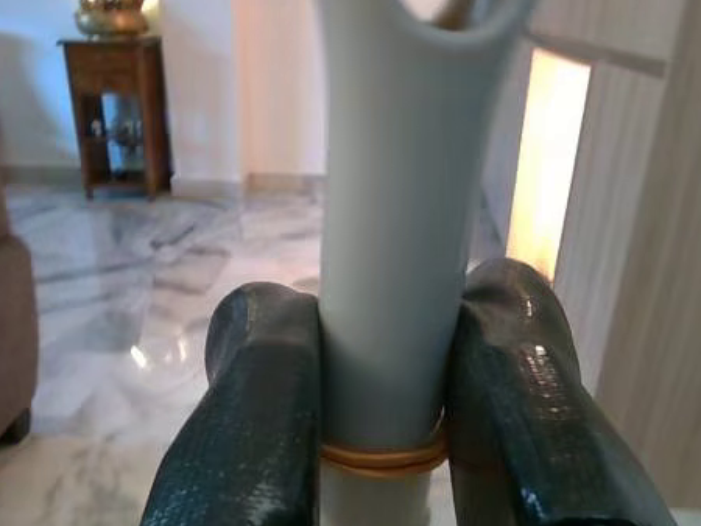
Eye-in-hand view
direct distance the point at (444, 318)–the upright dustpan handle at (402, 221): 1.4 cm
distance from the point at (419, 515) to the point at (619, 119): 112.6 cm
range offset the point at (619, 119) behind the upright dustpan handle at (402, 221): 102.1 cm
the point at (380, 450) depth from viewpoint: 8.9 cm
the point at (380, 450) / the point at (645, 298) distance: 104.2 cm
